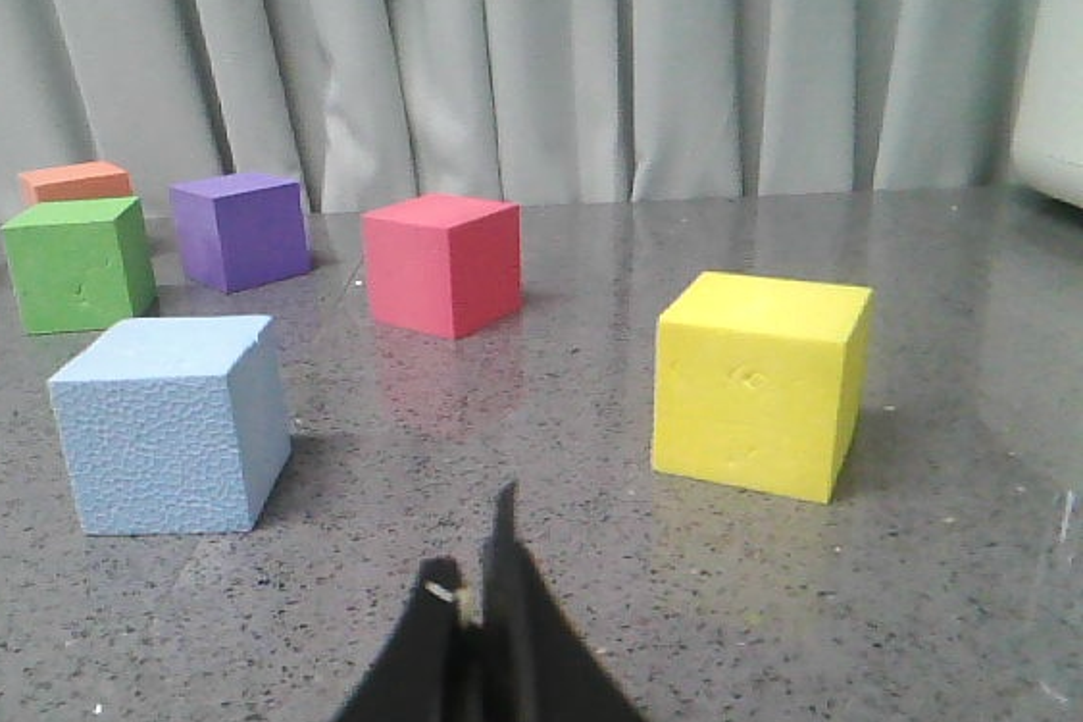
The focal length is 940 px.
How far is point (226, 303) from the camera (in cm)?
56.7
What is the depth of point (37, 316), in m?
0.527
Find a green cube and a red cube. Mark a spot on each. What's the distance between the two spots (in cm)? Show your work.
Green cube: at (75, 253), depth ≈ 51.4 cm
Red cube: at (443, 268), depth ≈ 47.8 cm
Gap in the image plane ≈ 19.9 cm
Depth gap = 51.4 − 47.8 = 3.6 cm
Distance = √(gap in the image plane² + depth gap²) = √(19.9² + 3.6²) = 20.2 cm
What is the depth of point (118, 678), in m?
0.261
